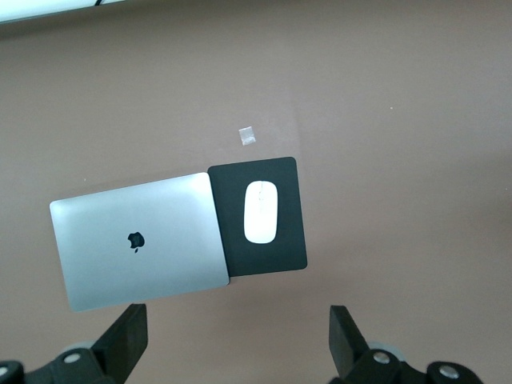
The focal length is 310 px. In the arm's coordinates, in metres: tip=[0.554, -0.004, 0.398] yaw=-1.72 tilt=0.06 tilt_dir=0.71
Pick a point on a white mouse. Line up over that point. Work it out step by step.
White mouse: at (260, 212)
Going straight down, the gripper lands at: (262, 218)
Offset right in the image: about -0.004 m
Offset up in the image: about 0.011 m
Image right, in the arm's axes = (cos(yaw), sin(yaw)) = (cos(-1.72), sin(-1.72)) = (-0.149, -0.989)
Image up, in the arm's axes = (-sin(yaw), cos(yaw)) = (0.989, -0.149)
Move = offset right * image right + offset up * image up = -0.004 * (-0.149, -0.989) + 0.011 * (0.989, -0.149) = (0.011, 0.002) m
New position = tip + move = (0.554, -0.004) + (0.011, 0.002) = (0.565, -0.002) m
Distance to move = sqrt(0.011^2 + 0.002^2) = 0.011 m
Lined up before the move (within 0.02 m)? 0.011 < 0.02, so yes
